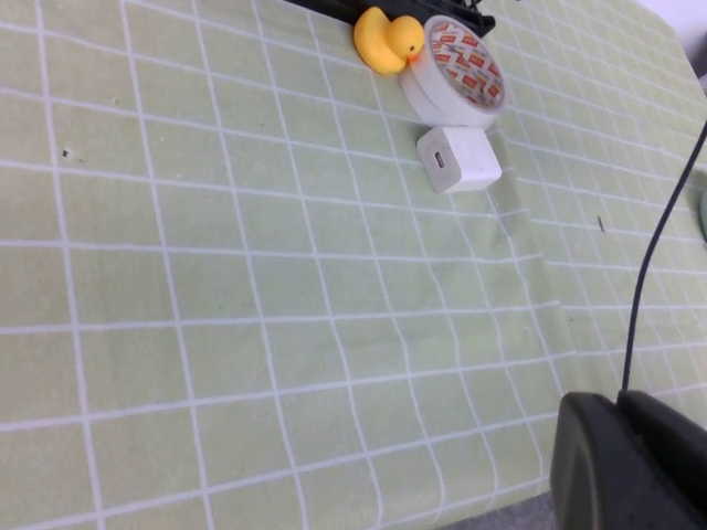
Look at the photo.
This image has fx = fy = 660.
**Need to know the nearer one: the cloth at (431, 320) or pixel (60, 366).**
It's pixel (60, 366).

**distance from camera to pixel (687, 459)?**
Approximately 8.9 cm.

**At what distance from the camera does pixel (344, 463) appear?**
I'd estimate 34.7 cm.

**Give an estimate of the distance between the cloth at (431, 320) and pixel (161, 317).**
It's about 18.5 cm.

